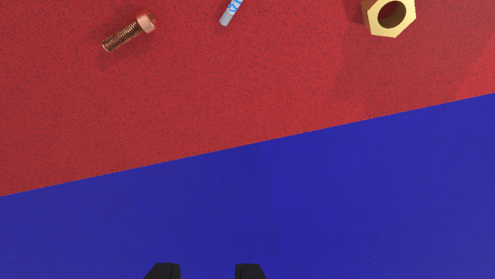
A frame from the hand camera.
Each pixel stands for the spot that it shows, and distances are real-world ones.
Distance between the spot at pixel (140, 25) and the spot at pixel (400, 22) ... 22.0 cm
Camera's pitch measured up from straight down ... 39°
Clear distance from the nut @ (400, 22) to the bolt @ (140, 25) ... 17.6 cm
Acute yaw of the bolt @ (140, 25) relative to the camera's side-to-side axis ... 29°
